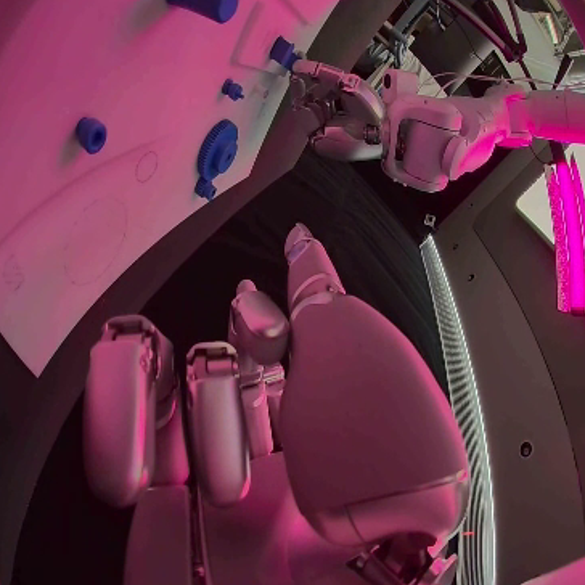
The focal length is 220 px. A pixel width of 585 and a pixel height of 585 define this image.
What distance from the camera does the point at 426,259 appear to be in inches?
104.67

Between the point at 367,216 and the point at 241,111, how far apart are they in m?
1.77

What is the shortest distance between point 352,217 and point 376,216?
62.2 centimetres

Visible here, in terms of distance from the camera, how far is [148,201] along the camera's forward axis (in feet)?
0.57

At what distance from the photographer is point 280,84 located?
0.878 feet

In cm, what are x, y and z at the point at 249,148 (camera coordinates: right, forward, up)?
(-7.1, 32.6, 18.9)

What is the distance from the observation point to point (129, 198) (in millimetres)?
146

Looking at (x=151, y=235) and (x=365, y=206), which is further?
(x=365, y=206)

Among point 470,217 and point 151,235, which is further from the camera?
point 470,217

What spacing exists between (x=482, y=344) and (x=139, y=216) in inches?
96.59

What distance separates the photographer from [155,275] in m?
0.27

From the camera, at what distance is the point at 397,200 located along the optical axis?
2.62m

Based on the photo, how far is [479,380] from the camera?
56.98 inches

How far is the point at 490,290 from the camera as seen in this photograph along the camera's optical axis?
66.71 inches

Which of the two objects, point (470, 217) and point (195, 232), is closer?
point (195, 232)

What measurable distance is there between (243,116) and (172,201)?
123mm

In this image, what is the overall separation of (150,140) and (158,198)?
0.196ft

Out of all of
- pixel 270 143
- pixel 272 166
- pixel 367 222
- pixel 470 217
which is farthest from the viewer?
pixel 470 217

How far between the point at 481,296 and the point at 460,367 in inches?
27.46

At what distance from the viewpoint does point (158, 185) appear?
0.575 ft

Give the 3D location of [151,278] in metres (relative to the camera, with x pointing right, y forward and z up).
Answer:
(-0.195, 0.267, 0.019)

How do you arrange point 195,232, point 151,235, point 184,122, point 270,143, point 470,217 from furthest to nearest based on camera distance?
point 470,217
point 270,143
point 195,232
point 151,235
point 184,122

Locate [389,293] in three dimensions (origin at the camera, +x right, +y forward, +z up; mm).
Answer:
(689, 1444, 4)
